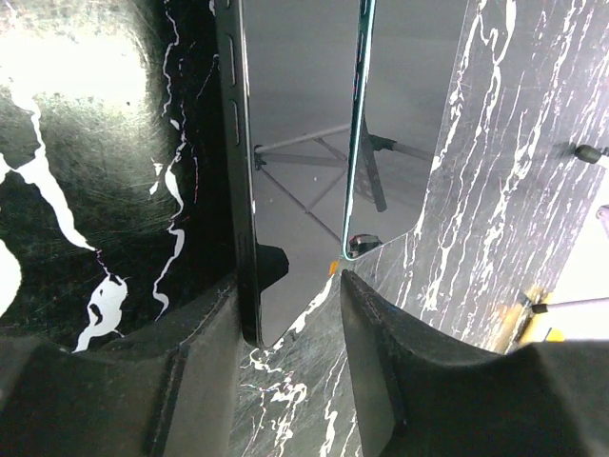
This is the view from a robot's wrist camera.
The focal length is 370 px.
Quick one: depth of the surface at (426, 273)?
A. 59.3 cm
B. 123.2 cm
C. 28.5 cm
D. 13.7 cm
C.
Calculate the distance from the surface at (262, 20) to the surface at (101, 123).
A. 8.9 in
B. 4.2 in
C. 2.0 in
C.
